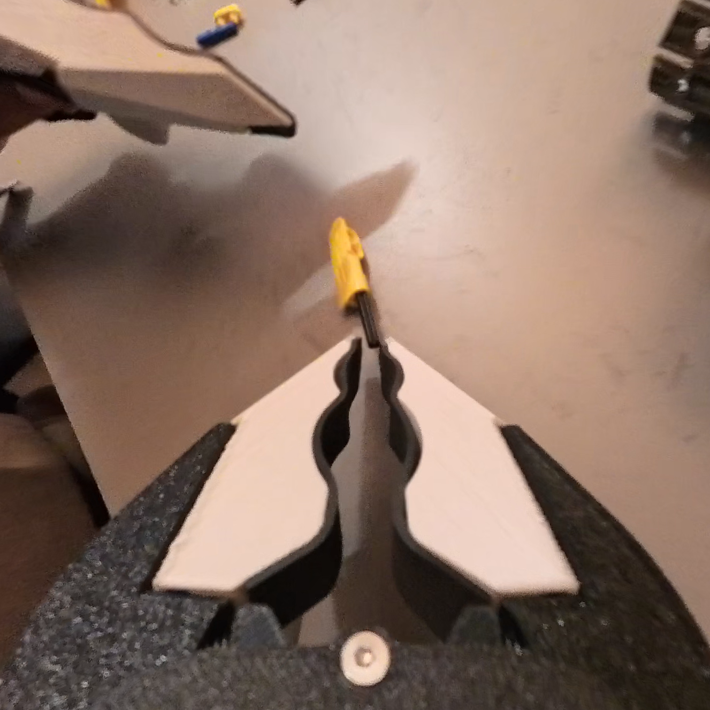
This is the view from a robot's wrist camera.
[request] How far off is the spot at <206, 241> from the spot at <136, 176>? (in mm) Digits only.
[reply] 71
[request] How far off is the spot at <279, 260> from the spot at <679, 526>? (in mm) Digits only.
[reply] 173
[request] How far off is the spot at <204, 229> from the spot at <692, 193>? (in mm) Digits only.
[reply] 198
